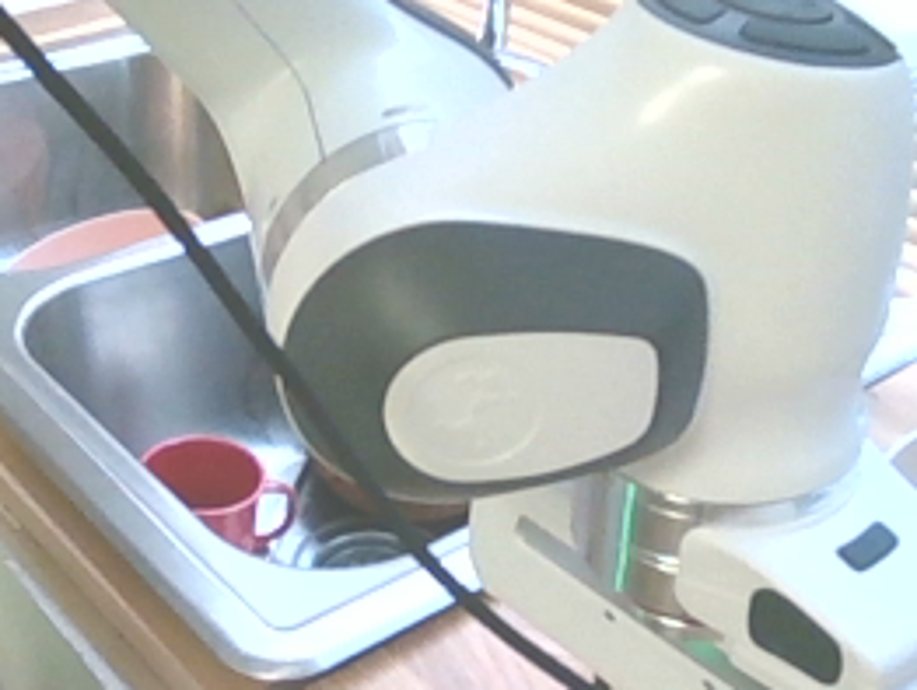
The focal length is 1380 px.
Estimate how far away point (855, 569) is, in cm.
39.5
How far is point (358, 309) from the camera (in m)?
0.34
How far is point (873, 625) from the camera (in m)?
0.38
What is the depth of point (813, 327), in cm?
36.0
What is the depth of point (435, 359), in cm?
33.8
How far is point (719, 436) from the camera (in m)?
0.38
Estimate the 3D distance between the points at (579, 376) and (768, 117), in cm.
7.6
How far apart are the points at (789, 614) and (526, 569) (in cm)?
14.2
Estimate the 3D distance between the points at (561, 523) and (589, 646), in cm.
5.0
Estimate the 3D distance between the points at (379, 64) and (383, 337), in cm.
11.6
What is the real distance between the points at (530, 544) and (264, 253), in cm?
17.0
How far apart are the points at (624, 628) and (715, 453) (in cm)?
11.4
